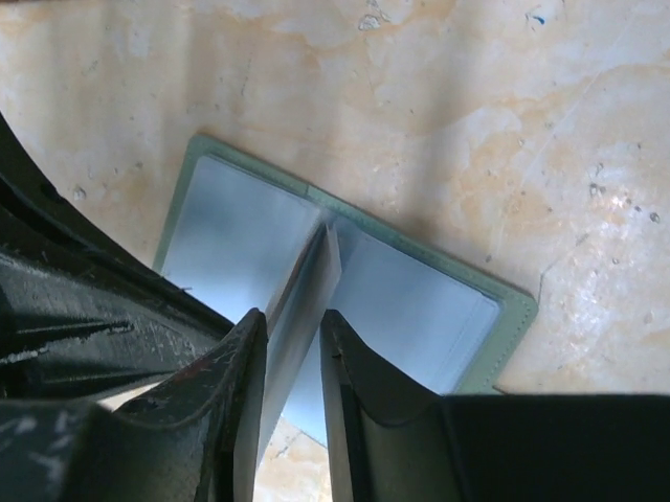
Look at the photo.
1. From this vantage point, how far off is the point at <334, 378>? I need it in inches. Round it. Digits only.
4
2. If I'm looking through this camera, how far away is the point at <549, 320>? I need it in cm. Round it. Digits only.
17
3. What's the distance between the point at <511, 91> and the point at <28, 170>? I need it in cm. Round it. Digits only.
17
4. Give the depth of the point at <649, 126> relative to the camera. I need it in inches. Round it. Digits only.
6
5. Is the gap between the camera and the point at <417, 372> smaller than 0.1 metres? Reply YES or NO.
NO
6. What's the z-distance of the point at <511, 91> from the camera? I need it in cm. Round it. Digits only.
16
